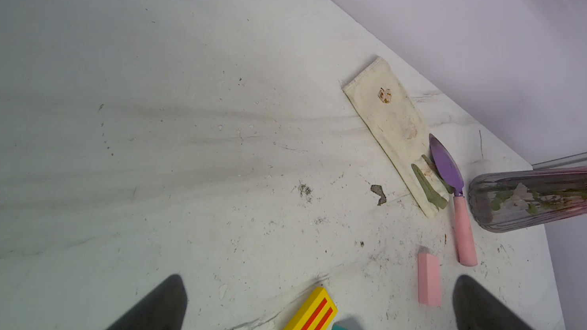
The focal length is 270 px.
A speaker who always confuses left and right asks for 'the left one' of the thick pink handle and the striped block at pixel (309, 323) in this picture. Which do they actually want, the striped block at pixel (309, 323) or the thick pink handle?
the thick pink handle
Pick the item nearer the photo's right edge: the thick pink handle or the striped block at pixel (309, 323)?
the thick pink handle
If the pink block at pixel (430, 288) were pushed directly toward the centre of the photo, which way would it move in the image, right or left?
left
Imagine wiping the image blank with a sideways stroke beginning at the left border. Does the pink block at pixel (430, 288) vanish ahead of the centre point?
no
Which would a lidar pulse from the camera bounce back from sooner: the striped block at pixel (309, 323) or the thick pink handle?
the striped block
